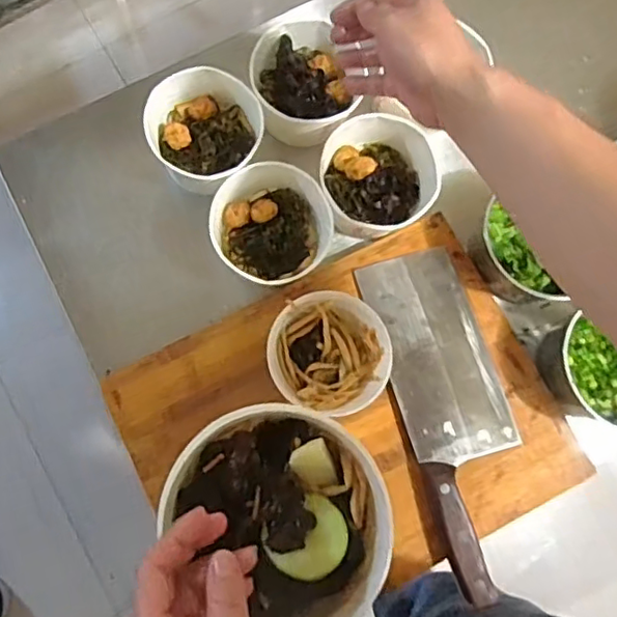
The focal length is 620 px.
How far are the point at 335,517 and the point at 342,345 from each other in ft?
0.56

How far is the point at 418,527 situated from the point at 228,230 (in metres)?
0.34

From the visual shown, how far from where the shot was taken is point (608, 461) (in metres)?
1.59

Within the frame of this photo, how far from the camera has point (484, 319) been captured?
662mm

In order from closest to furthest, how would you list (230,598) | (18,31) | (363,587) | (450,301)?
(230,598)
(363,587)
(450,301)
(18,31)

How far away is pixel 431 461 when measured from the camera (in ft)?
2.05

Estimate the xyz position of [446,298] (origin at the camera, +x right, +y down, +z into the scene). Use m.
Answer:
(0.140, -0.012, 0.657)

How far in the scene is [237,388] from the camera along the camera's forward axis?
0.63m

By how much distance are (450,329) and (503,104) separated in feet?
0.97

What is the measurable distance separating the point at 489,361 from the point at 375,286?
0.445ft

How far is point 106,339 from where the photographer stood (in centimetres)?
64.0

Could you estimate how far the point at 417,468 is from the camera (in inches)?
24.64

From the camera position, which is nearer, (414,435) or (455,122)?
(455,122)

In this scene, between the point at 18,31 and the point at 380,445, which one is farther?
the point at 18,31

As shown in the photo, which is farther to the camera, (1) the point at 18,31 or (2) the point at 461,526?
(1) the point at 18,31

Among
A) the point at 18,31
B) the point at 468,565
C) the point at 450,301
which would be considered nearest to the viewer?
the point at 468,565

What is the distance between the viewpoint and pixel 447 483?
2.021ft

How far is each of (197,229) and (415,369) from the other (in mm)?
271

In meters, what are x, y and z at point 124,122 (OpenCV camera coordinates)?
(-0.197, -0.199, 0.640)

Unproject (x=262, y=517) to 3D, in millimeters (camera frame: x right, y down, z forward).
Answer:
(-37, 162, 496)

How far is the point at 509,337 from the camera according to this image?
26.06 inches

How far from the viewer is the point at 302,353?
0.61 m

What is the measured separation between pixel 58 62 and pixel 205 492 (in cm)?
144.1
